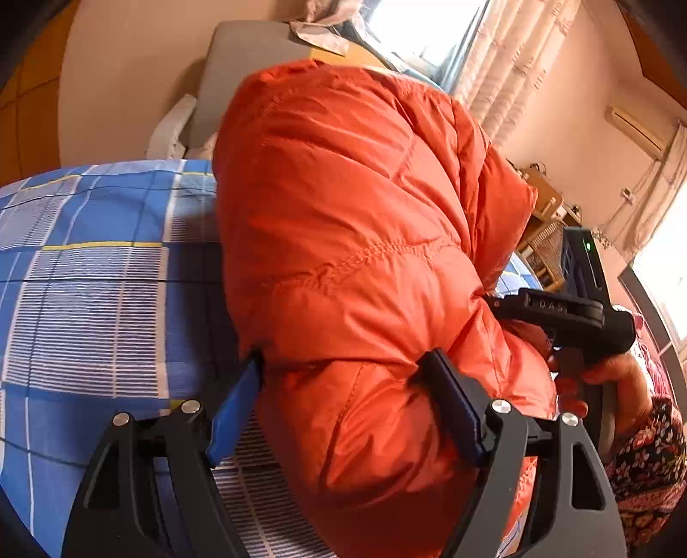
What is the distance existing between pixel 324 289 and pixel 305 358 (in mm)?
25

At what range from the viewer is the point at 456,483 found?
0.206 ft

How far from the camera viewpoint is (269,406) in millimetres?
100

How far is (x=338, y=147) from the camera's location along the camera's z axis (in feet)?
0.356

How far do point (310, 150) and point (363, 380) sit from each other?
98mm

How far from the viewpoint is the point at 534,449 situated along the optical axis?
5.8 centimetres

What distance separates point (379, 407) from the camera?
0.086 meters

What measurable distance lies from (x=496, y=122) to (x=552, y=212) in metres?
0.878

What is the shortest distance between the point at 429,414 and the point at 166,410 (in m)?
0.157

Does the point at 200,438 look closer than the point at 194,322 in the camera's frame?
Yes

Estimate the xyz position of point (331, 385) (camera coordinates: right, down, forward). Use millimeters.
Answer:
(-4, 34, 87)

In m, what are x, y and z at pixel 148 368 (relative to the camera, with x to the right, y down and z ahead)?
(-0.135, 0.057, 0.141)

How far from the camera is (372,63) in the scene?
795 mm

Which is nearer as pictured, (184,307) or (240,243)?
(240,243)

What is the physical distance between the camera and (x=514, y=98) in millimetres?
1024

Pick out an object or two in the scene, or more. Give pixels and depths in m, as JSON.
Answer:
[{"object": "orange quilted puffer jacket", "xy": [365, 223], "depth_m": 0.104}]

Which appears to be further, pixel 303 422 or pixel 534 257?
pixel 534 257

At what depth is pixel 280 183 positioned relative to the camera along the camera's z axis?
0.354ft
